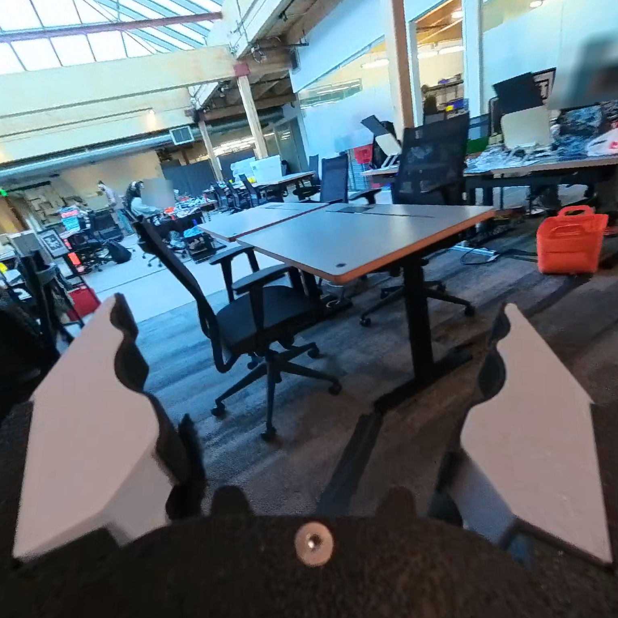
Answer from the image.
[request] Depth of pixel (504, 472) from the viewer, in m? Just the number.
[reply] 0.063
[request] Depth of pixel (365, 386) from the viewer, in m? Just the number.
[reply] 1.633
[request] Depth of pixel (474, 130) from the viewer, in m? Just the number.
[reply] 3.517
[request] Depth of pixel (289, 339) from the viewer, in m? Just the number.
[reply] 1.624
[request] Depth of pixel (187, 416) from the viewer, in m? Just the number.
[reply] 1.736
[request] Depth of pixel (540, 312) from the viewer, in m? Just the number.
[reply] 1.840
